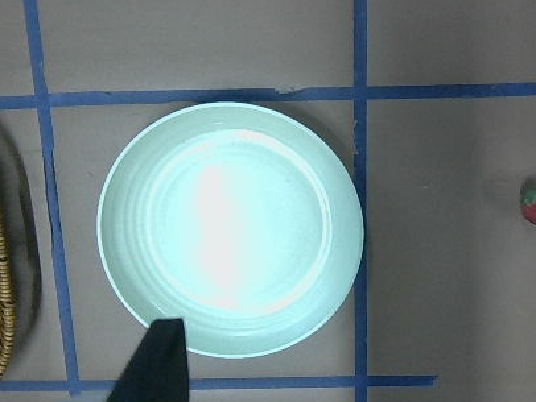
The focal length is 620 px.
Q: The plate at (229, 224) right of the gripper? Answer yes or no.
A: no
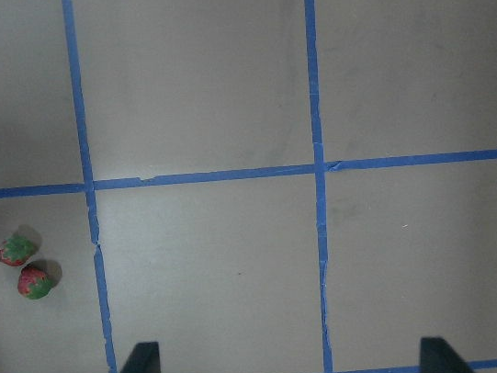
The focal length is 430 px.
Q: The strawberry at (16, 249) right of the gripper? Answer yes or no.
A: no
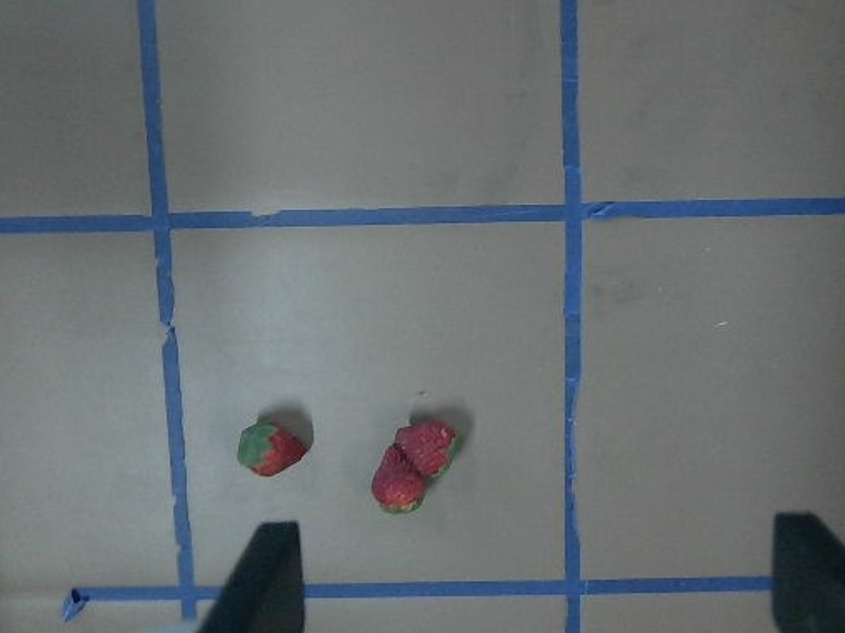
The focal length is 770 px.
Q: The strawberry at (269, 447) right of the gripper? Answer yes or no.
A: no
